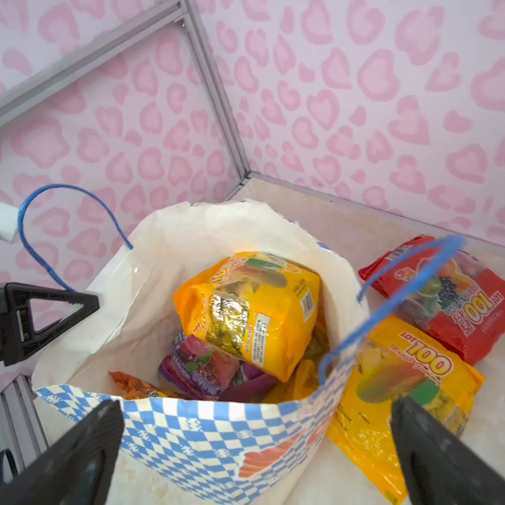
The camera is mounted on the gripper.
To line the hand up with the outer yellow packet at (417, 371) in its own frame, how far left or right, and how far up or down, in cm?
To line the gripper up with the outer yellow packet at (417, 371) in its own frame, it should move 20.7 centimeters right and 19.5 centimeters down.
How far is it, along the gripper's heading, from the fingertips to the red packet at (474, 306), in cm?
Looks like 25.0 centimeters.
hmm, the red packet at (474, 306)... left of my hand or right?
The answer is right.
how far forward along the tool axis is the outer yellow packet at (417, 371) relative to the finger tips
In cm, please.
The outer yellow packet at (417, 371) is 19.0 centimeters ahead.
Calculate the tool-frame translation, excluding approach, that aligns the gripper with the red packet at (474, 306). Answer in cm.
To line the gripper up with the red packet at (474, 306) in its own frame, it should move 30.5 centimeters right and 14.6 centimeters down.
